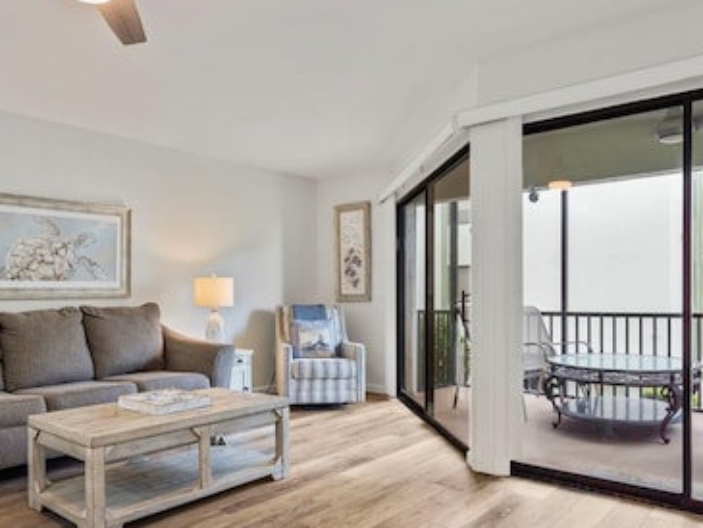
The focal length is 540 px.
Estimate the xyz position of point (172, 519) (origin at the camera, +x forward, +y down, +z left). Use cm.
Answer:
(252, 125, 88)

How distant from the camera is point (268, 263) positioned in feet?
19.2

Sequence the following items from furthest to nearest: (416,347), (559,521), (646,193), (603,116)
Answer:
(416,347), (646,193), (603,116), (559,521)

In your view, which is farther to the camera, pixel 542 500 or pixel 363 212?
pixel 363 212

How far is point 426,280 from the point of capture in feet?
15.7

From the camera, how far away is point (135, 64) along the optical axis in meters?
3.22

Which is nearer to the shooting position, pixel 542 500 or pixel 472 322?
pixel 542 500

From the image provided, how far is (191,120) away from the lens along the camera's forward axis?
13.9 feet

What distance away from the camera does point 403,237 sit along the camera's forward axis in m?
5.66

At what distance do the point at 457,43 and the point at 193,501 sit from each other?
285 centimetres

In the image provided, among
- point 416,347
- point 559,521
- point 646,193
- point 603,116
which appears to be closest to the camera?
point 559,521

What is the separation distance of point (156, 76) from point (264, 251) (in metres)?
2.66

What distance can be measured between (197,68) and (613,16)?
227 cm

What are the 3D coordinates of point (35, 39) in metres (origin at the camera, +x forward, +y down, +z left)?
(2.87, -1.19, 1.70)

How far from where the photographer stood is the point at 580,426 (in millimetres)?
4369

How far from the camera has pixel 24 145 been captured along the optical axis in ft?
13.2

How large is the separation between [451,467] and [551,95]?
7.35ft

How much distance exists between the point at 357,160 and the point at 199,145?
1.60m

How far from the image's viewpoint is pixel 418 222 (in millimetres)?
5197

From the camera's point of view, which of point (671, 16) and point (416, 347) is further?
point (416, 347)

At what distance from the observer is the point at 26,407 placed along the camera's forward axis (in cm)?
301

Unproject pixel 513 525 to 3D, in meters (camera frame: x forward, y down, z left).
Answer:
(2.54, 1.23, -0.75)

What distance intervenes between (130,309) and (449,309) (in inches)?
104
